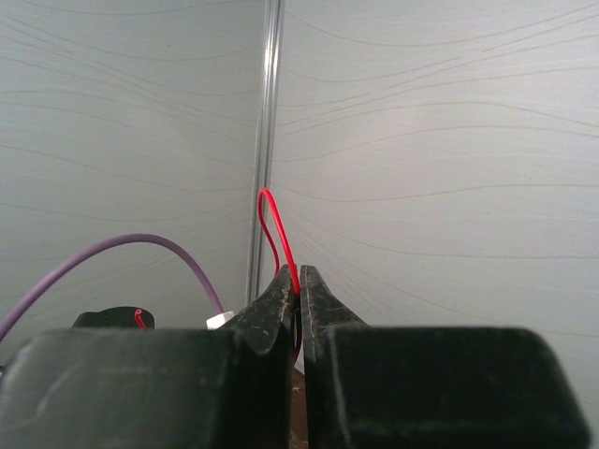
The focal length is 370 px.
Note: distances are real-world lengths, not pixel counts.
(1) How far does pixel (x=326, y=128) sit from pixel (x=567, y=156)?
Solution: Estimated: 45.3 centimetres.
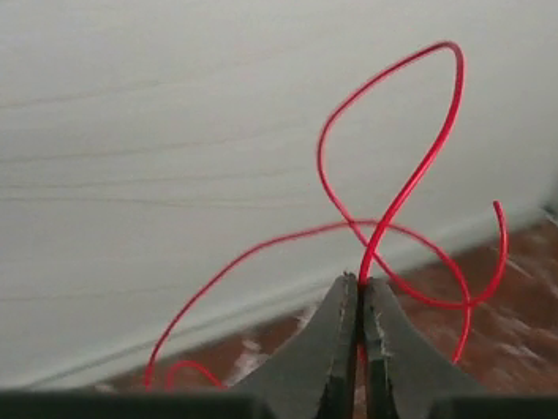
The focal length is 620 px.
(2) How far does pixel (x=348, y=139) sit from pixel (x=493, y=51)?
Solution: Estimated: 18.5 centimetres.
